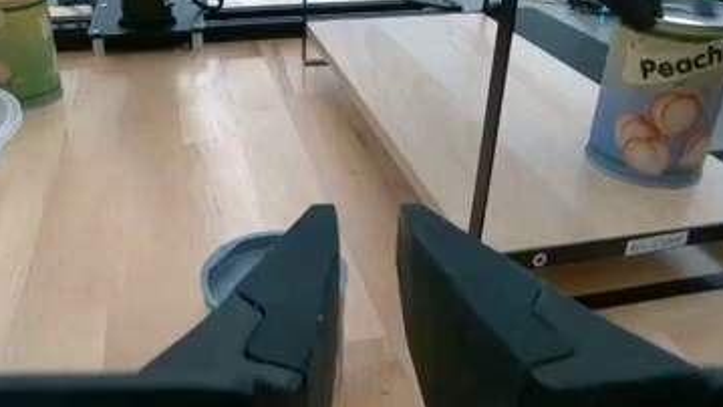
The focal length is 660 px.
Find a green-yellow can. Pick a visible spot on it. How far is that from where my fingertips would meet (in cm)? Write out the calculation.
Where the fingertips would meet: pixel (371, 242), depth ≈ 10.9 cm
Green-yellow can: pixel (9, 21), depth ≈ 54.3 cm
Forward = object depth - fingertip depth = 54.3 - 10.9 = 43.4 cm
Right of the fingertips ≈ -26.0 cm
Down from the fingertips ≈ -11.0 cm
Total distance = √(forward² + right² + down²) = √(43.4² + (-26.0)² + (-11.0)²) = 51.8 cm
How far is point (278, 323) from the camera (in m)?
0.07
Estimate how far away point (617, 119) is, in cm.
37.6
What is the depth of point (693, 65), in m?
0.34
